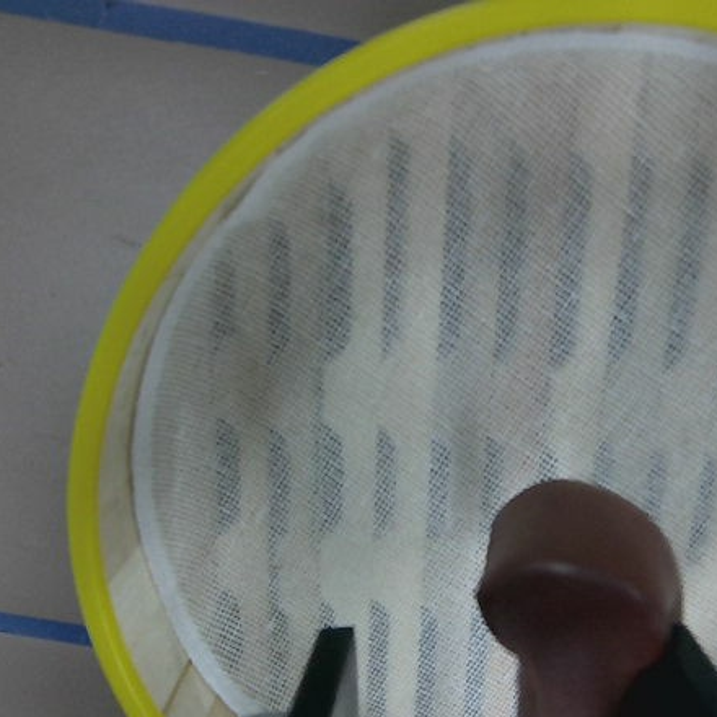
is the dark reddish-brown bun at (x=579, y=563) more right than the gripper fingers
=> Yes.
